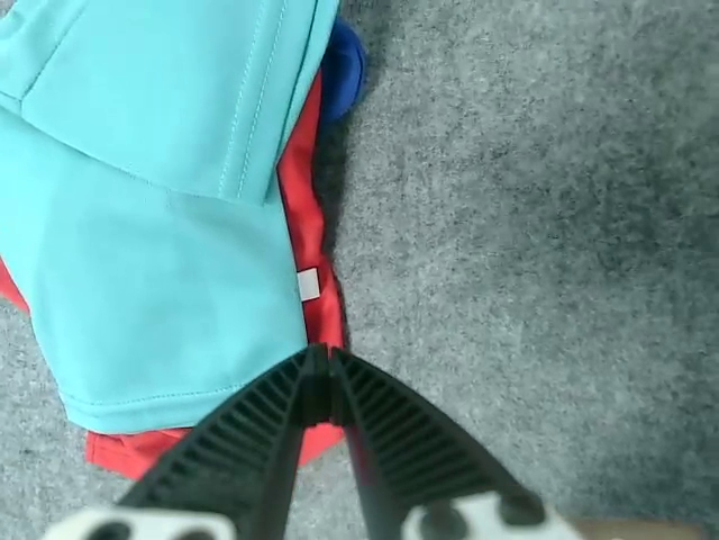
<question>Could you estimate how far point (x=676, y=160) is from the camera in centimeters?</question>
<answer>19.9 cm</answer>
<question>What is the depth value of the teal shirt seen at (x=147, y=259) in centimeters?</question>
<answer>20.2 cm</answer>
<question>Work out how far the red shirt seen at (x=325, y=282) is from the camera's viewpoint. In centimeters, please.</question>
<answer>23.2 cm</answer>
<question>Looking at this photo, what's the depth of point (x=92, y=244) in centimeters?</question>
<answer>20.2 cm</answer>
<question>camera to point (x=566, y=320) longer than camera to point (x=235, y=149)?</question>
<answer>yes</answer>
<question>Point (x=180, y=208) and point (x=217, y=422): which one is nearer to the camera?</question>
<answer>point (x=217, y=422)</answer>
<question>I need the actual distance from point (x=217, y=422) to the teal shirt seen at (x=147, y=259), not the on-screen one. In centimeters, please.</question>
<answer>12.2 cm</answer>
<question>Is point (x=376, y=239) less than 10 cm out from the lens?</question>
<answer>no</answer>
